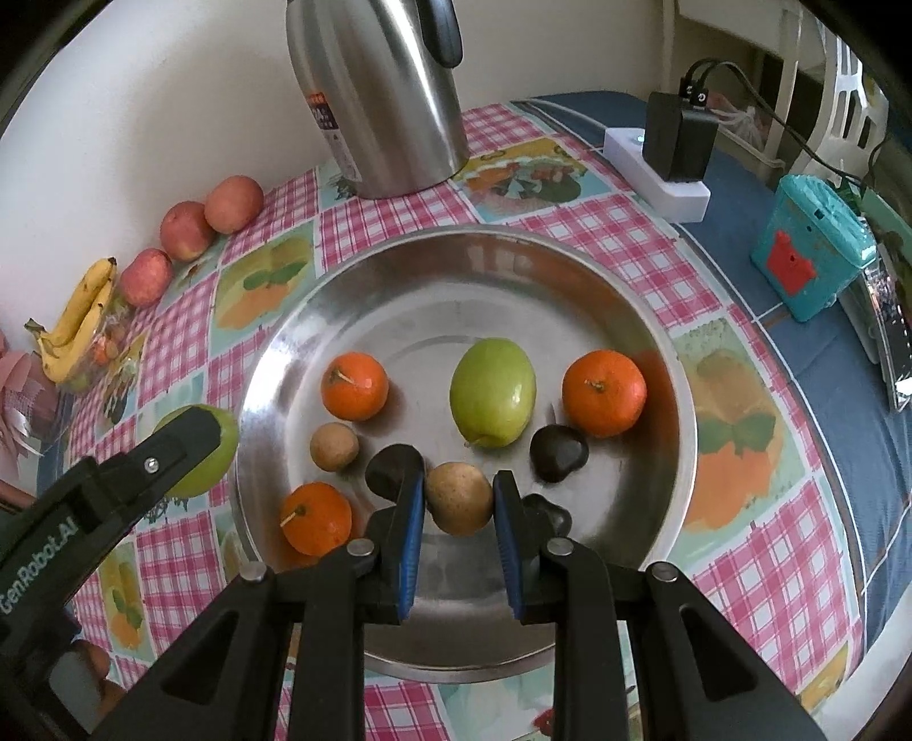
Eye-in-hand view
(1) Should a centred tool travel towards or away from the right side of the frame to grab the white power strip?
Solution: towards
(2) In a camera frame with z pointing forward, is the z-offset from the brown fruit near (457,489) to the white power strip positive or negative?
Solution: positive
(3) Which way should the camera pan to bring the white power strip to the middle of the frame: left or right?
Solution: right
